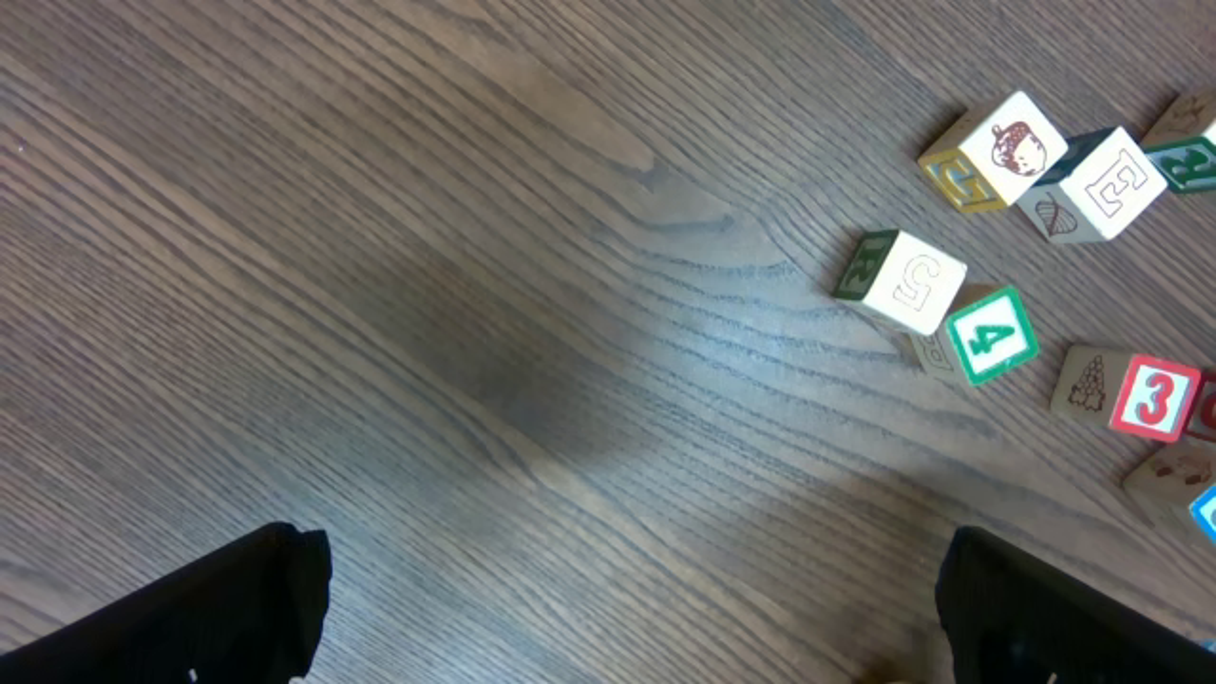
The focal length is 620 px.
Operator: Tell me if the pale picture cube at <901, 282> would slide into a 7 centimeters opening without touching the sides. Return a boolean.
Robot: true
